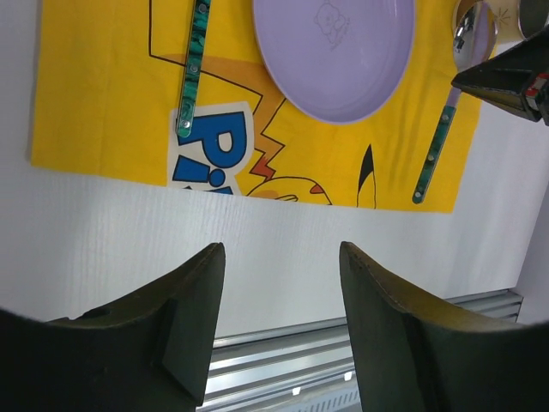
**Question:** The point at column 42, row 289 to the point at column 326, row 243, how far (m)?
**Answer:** approx. 0.290 m

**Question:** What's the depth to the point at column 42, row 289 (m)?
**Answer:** approx. 0.266 m

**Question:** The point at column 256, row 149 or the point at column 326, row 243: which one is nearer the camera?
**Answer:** the point at column 256, row 149

